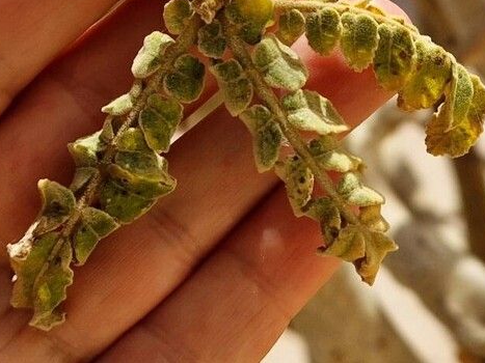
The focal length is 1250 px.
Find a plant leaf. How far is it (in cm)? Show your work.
Position in the image: (454, 126)
Edge pixels: (438, 154), (480, 81)
Span in pixels = √((480 − 438)² + (154 − 81)²) = 84 px
Physical span ≈ 1.0 cm
Depth = focal length × physical span / span in pixels = 1250 × 1.0 / 84 = 14.9 cm
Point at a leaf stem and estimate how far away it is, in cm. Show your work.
Position in the image: (284, 120)
Edge pixels: (221, 19), (352, 222)
Span in pixels = √((352 − 221)² + (222 − 19)²) = 242 px
Physical span ≈ 2.9 cm
Depth = focal length × physical span / span in pixels = 1250 × 2.9 / 242 = 15.0 cm
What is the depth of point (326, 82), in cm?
16.6
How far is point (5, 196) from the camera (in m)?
0.17
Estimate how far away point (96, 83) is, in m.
0.17
